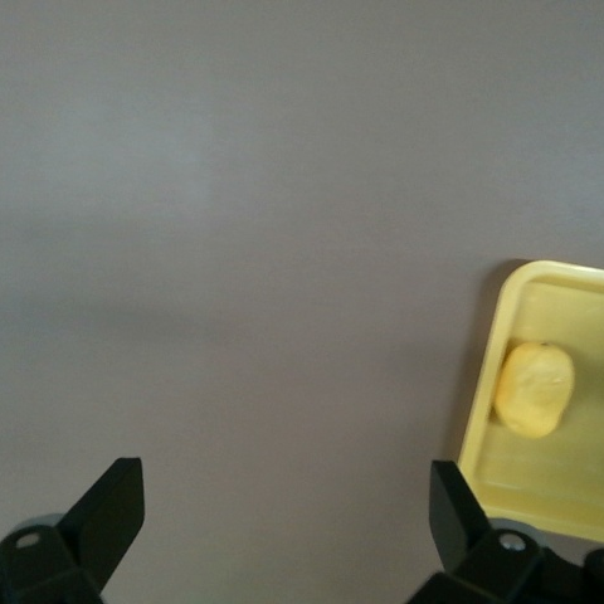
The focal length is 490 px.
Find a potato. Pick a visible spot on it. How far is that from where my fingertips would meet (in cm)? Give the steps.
Where the fingertips would meet: pixel (287, 491), depth ≈ 16.4 cm
Potato: pixel (536, 378), depth ≈ 43.2 cm
Ahead = object depth - fingertip depth = 43.2 - 16.4 = 26.8 cm
Right of the fingertips ≈ 20.4 cm
Down from the fingertips ≈ 0.1 cm
Total distance = sqrt(ahead^2 + right^2 + down^2) = sqrt(26.8^2 + 20.4^2 + 0.1^2) = 33.7 cm
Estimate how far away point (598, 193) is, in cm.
43.3
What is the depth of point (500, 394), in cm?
45.8
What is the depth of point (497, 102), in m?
0.430
